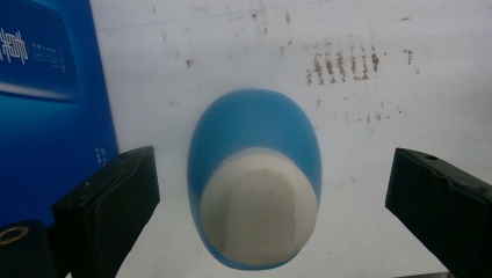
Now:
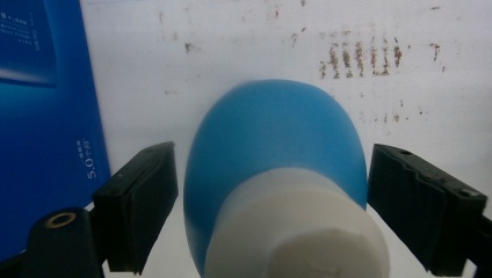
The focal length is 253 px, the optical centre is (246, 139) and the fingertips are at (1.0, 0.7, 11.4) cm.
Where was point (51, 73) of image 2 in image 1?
[74, 91]
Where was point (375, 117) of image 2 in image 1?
[359, 117]
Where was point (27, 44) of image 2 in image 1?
[56, 68]
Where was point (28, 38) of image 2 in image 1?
[57, 63]
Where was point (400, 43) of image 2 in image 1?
[377, 51]
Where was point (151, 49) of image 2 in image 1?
[157, 66]
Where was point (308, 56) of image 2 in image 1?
[295, 66]
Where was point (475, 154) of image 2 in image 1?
[453, 147]
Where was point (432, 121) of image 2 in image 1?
[411, 118]
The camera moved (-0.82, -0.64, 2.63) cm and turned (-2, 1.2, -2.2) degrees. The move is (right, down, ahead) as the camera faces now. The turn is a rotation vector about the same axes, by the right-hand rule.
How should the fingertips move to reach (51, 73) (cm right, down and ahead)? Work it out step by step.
In image 1: (74, 91)
Lens distortion: small
Without the rotation = (74, 91) rotated by (2, -1.2, 2.2) degrees = (67, 74)
Parallax in x = 67 − 51 = 16 px
Pixels from centre = 67 − 246 = -179 px
Depth = (focal length × move right − pixels from centre × move ahead) / parallax = (253 × (-0.82) − (-179) × 2.63) / 16 = (-207.46 − (-470.77)) / 16 = 263.31 / 16 = 16.5 cm
Right of the camera ≈ -12.9 cm
Down from the camera ≈ -4.4 cm
Offset = (right, down, depth) − fingertips = (-12.9, -4.4, 16.5) − (1.0, 0.7, 11.4) = (-13.9, -5.1, 5.1) cm
If I closed now, would that point be between the fingertips? no
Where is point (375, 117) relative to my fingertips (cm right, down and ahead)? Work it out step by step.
In image 1: (359, 117)
Lens distortion: small
Without the rotation = (359, 117) rotated by (2, -1.2, 2.2) degrees = (354, 113)
Parallax in x = 354 − 375 = -21 px
Pixels from centre = 354 − 246 = 108 px
Depth = (focal length × move right − pixels from centre × move ahead) / parallax = (253 × (-0.82) − 108 × 2.63) / (-21) = (-207.46 − 284.04) / (-21) = -491.5 / (-21) = 23.4 cm
Right of the camera = (x − centre x) × depth / focal length = (375 − 246) × 23.4 / 253 = 11.9 cm
Down from the camera = (y − centre y) × depth / focal length = (117 − 139) × 23.4 / 253 = -2.0 cm
Offset = (right, down, depth) − fingertips = (11.9, -2.0, 23.4) − (1.0, 0.7, 11.4) = (10.9, -2.7, 12.0) cm
If I closed now, would that point be between the fingertips? no
